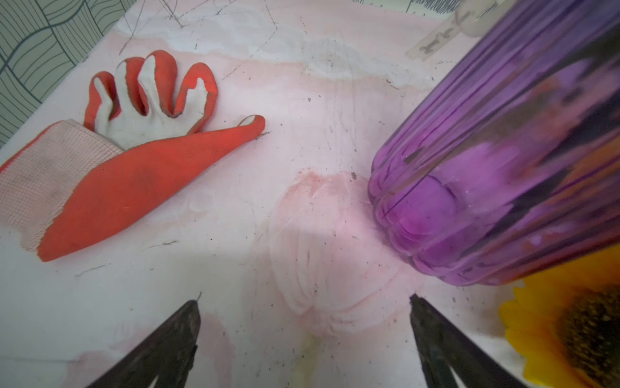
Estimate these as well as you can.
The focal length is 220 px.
from the fingertips, is the small sunflower under 0.06 m away
Options: Yes | No
No
